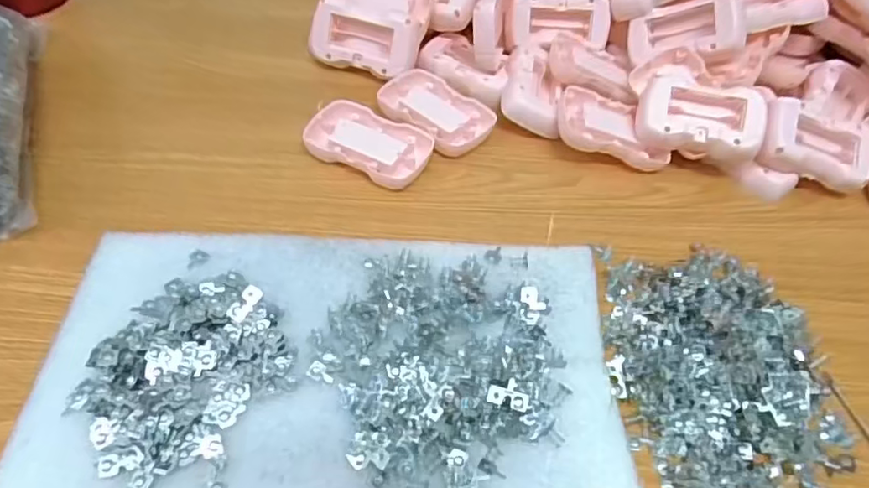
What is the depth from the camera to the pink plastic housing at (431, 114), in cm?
44.5
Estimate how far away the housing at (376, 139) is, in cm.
41.9
